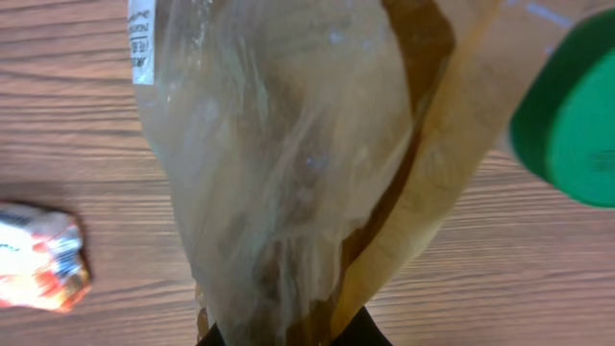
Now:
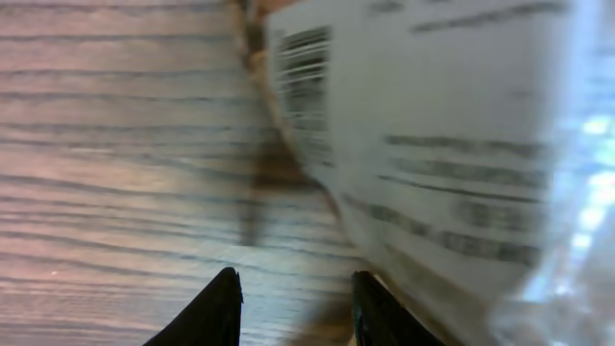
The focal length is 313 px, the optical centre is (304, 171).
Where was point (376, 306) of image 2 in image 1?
on the gripper
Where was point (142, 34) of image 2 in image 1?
out of view
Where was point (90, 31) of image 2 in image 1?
out of view
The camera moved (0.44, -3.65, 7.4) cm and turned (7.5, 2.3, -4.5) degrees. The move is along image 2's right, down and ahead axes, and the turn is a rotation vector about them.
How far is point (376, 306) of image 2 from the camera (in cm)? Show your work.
Same point in image 1: it moves with the camera, so can't triangulate
Estimated depth ≈ 7.1 cm
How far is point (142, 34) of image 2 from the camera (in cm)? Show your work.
Same point in image 1: out of view, so can't triangulate
Estimated depth ≈ 8.6 cm
